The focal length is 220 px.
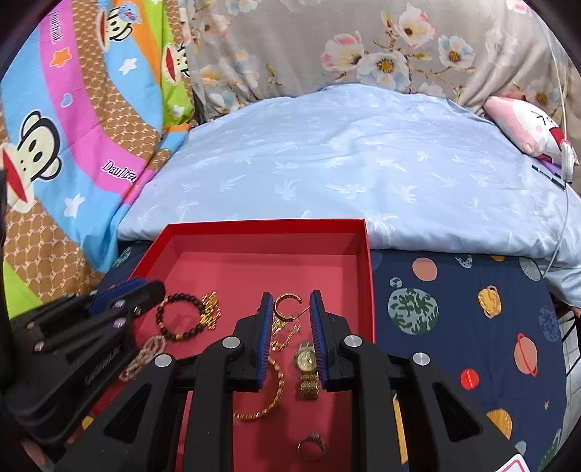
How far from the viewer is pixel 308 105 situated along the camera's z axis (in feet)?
2.294

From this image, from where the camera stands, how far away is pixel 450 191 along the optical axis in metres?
0.252

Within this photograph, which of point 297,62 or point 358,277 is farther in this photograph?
point 297,62

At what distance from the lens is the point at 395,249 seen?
232 millimetres

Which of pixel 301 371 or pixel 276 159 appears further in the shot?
pixel 276 159

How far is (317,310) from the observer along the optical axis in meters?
0.104

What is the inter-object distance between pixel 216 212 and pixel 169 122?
63.6 centimetres

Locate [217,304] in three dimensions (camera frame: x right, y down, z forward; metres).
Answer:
(-0.076, 0.061, 0.216)

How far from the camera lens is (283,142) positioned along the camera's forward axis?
0.436 meters

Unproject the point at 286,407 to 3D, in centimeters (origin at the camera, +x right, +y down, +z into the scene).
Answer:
(-0.4, 12.3, 13.8)

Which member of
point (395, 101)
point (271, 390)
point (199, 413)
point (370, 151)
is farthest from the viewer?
point (395, 101)

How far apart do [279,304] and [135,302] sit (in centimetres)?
13.1

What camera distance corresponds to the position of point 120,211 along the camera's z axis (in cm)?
33.2

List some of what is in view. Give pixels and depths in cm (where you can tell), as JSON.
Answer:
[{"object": "dark planet-print sheet", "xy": [454, 327], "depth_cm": 15.6}, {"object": "gold hoop", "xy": [287, 303]}, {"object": "white cable", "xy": [566, 204]}, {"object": "gold watch", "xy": [307, 367], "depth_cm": 15.2}, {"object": "gold chain bracelet", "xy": [271, 396]}, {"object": "red box", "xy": [368, 276], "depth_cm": 16.5}]

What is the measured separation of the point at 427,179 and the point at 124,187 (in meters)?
0.548

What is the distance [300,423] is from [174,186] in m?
0.409

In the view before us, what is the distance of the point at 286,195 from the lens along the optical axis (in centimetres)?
28.6

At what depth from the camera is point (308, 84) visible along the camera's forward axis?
2.507ft
